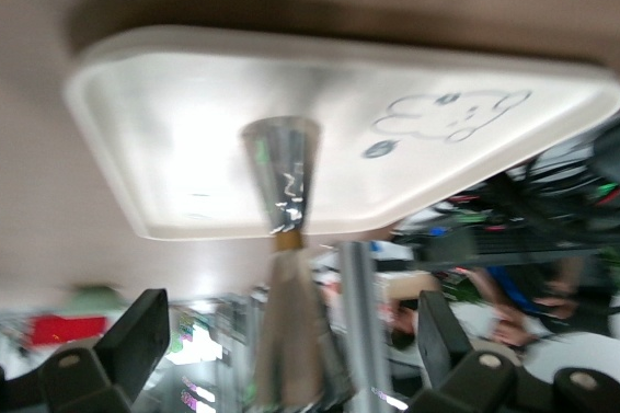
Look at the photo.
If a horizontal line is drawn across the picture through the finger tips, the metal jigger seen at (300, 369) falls below it.
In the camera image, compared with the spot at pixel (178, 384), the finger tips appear higher.
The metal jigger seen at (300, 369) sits 2.1 cm from the gripper's fingertips.
